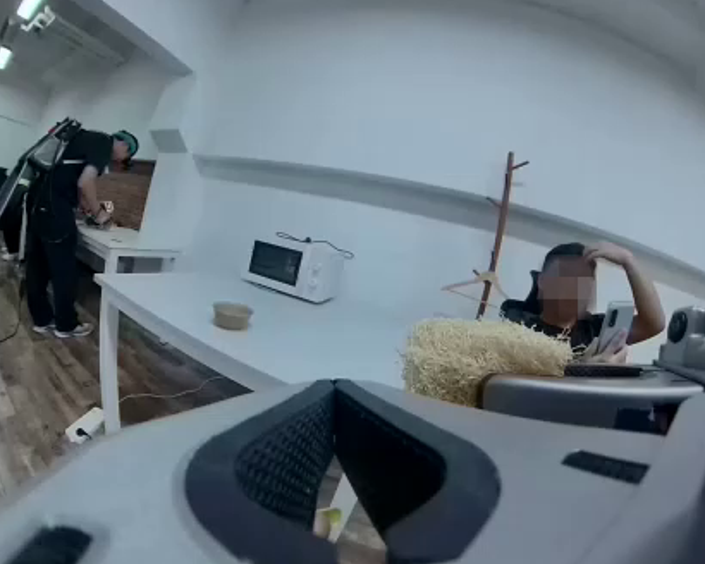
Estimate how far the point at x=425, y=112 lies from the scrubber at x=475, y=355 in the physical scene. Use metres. Roughly 1.620 metres.
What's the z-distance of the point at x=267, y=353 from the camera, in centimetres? Roughly 58.0 centimetres.
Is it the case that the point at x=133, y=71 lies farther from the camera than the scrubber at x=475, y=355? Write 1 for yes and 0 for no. 1
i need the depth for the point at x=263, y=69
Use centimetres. Roughly 148.9 centimetres.
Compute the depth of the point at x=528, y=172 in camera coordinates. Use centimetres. Roughly 124.3 centimetres.
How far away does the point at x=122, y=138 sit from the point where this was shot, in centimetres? Roughly 128.4 centimetres.
